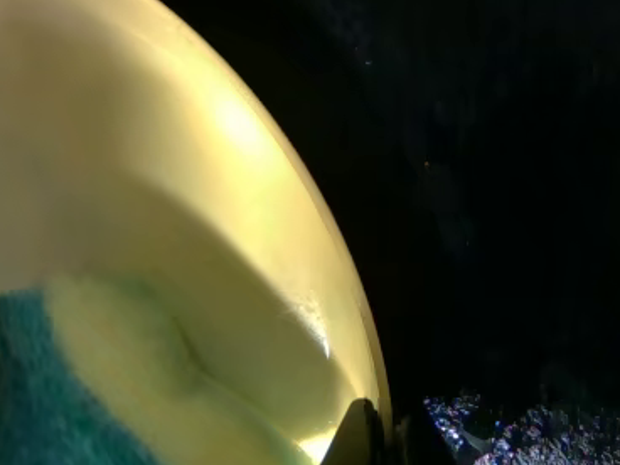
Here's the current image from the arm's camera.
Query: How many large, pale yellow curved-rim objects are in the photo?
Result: There is one large, pale yellow object with a curved rim.
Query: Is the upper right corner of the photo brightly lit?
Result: No, it is dark.
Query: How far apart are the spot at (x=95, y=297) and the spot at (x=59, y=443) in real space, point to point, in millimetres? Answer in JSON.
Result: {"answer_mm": 30}
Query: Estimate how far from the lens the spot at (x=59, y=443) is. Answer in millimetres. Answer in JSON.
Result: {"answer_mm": 91}
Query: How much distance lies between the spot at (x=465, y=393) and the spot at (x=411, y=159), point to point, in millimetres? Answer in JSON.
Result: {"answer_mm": 47}
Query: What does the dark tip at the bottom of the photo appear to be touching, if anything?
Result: The rim of a pale yellow, curved object.
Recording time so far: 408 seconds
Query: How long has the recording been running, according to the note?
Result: The recording has been running for 408 seconds.
